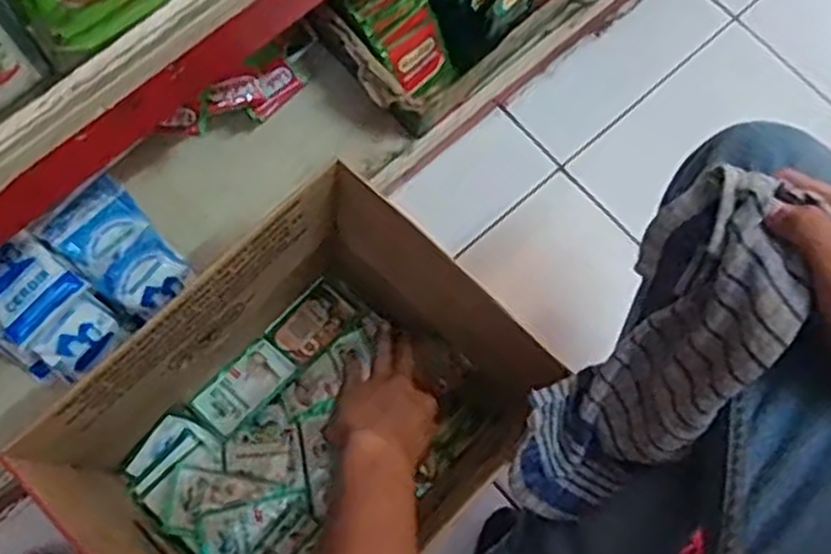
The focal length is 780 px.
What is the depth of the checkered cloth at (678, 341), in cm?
48.8
